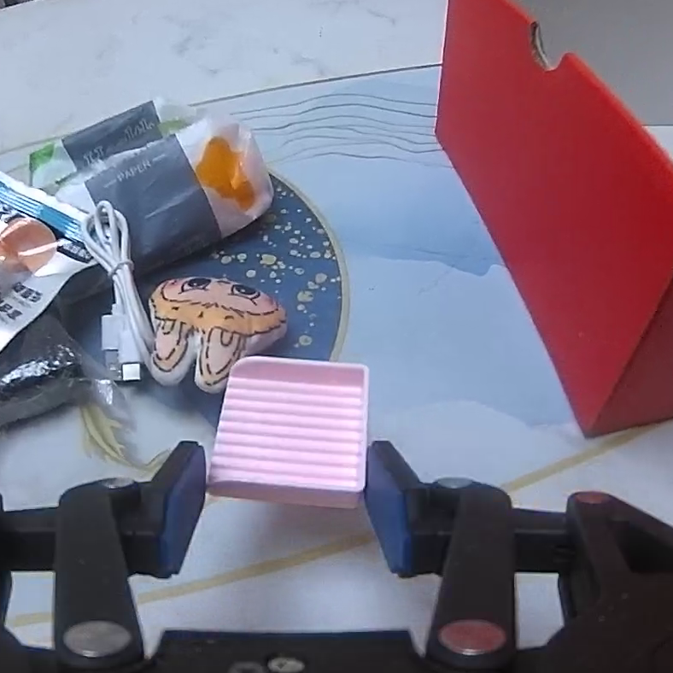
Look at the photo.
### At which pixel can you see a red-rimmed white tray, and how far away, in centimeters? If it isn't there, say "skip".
skip

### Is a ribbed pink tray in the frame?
Yes

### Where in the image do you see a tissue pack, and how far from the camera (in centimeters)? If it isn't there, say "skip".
(x=166, y=190), 27 cm

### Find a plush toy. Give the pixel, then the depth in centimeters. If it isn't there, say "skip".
(x=213, y=335), 22 cm

